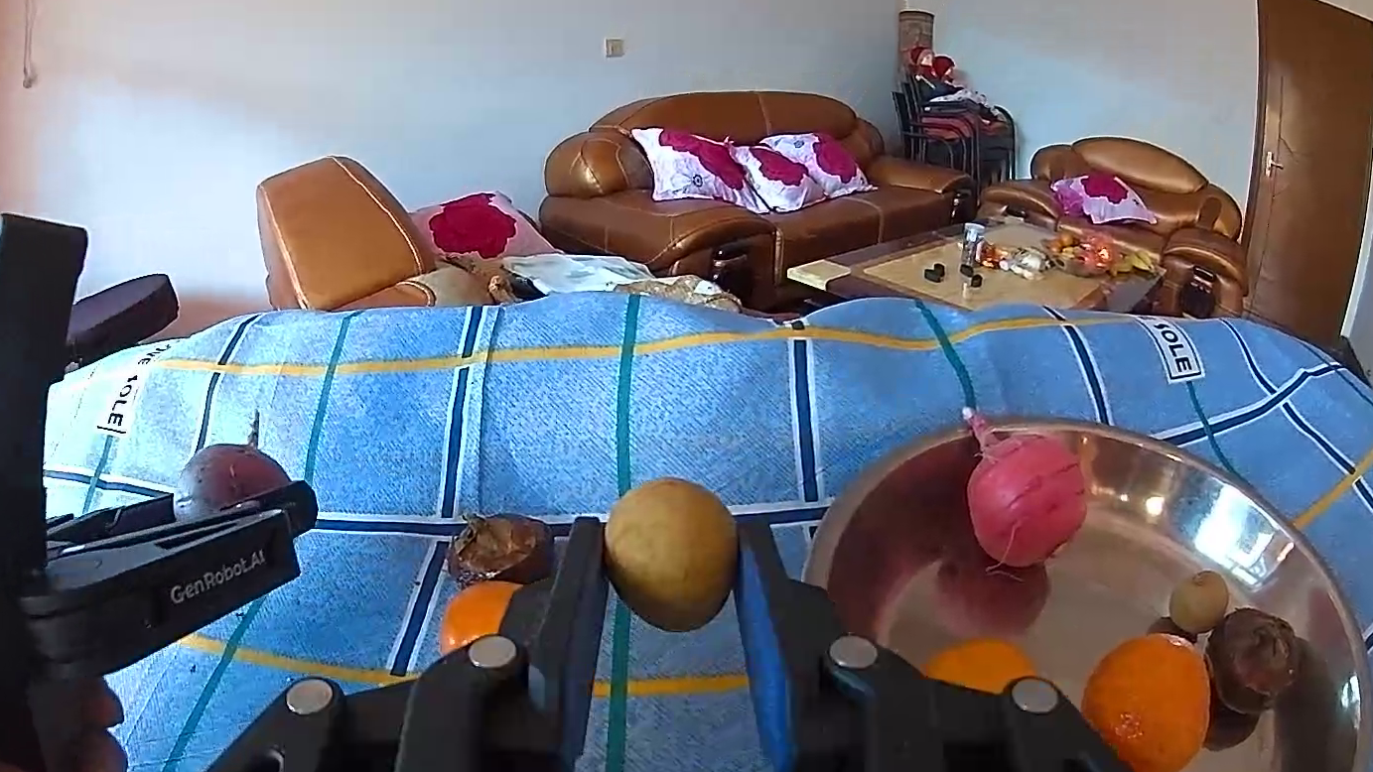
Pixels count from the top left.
Suppose a person claims the dark wrinkled fruit near [500, 548] is farther from the lens than the yellow-green fruit near [671, 535]. Is that person right or wrong?
Options: wrong | right
Answer:
right
Which statement about distance from the camera is false: the dark wrinkled fruit near [500, 548] is nearer or the yellow-green fruit near [671, 535] is nearer?
Options: the yellow-green fruit is nearer | the dark wrinkled fruit is nearer
Answer:
the dark wrinkled fruit is nearer
To centre the orange near [473, 615] by extending the frame, which side should I extend, left or right?
Options: left | right
Answer:
left
Turning the image 90 degrees counterclockwise, in which half would the steel bowl near [936, 575] land, bottom or top?
Options: bottom | top
Answer:
top
